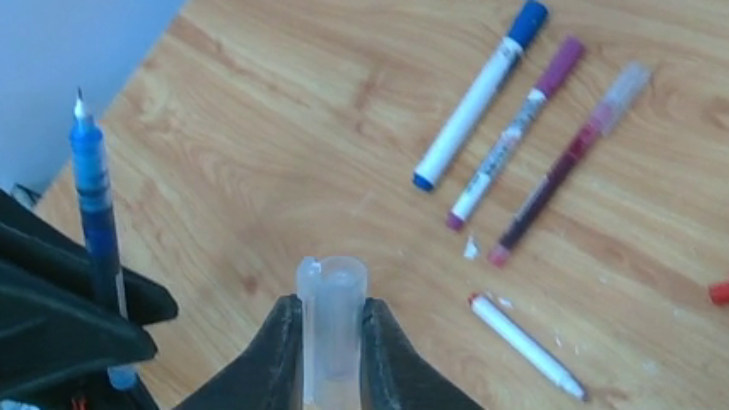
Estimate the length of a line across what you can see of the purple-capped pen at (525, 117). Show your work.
Real size ≈ 14.0 cm
Edges: (451, 228), (578, 40)
Size in the image = √((578 - 451)² + (228 - 40)²) = 227 px
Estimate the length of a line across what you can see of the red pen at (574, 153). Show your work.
Real size ≈ 14.2 cm
Edges: (489, 261), (643, 67)
Size in the image = √((643 - 489)² + (261 - 67)²) = 248 px
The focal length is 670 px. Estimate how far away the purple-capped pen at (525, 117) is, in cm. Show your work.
Depth = focal length · real size / size in the image = 670 · 14.0 / 227 = 41.3 cm
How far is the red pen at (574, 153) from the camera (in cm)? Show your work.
Depth = focal length · real size / size in the image = 670 · 14.2 / 248 = 38.4 cm
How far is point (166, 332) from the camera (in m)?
0.52
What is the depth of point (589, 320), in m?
0.34
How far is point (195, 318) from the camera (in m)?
0.51
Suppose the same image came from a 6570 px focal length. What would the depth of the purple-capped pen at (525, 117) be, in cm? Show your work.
Depth = focal length · real size / size in the image = 6570 · 14.0 / 227 = 405.2 cm
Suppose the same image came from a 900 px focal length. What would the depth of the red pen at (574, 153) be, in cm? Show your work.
Depth = focal length · real size / size in the image = 900 · 14.2 / 248 = 51.5 cm
